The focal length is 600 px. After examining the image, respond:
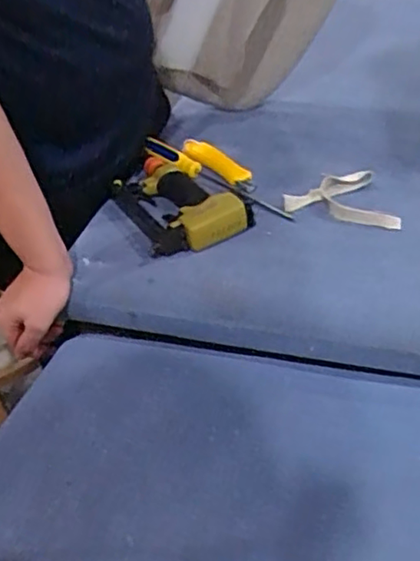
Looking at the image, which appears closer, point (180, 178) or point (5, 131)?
point (5, 131)

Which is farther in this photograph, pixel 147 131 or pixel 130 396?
pixel 147 131

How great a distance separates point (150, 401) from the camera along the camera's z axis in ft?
2.142

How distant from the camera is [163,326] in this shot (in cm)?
71.5

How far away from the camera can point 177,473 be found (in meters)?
0.580

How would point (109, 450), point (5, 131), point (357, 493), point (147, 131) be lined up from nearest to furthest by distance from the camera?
point (357, 493)
point (109, 450)
point (5, 131)
point (147, 131)

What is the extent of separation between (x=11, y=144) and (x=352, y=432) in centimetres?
48.0

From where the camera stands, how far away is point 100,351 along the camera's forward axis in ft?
2.366

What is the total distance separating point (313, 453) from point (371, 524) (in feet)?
0.301

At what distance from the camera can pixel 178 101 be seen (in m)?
1.099

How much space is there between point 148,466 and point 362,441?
216mm

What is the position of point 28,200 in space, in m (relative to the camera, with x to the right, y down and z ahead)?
(-0.203, -0.088, 0.683)

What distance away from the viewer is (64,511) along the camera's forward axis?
21.69 inches

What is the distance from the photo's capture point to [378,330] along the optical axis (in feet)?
2.105

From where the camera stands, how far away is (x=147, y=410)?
25.34 inches

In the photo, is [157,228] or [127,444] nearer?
[127,444]

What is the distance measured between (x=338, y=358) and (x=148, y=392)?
0.215 m

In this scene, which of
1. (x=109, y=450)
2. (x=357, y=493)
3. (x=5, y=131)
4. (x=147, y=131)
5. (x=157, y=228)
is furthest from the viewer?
(x=147, y=131)

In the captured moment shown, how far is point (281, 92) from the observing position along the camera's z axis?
1.096 metres

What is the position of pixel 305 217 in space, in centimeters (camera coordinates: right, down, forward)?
(12.6, -8.1, 80.5)

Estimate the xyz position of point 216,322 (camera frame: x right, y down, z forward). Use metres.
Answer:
(0.007, 0.049, 0.687)

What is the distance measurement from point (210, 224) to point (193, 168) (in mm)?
185

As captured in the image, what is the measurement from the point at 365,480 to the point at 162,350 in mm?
282
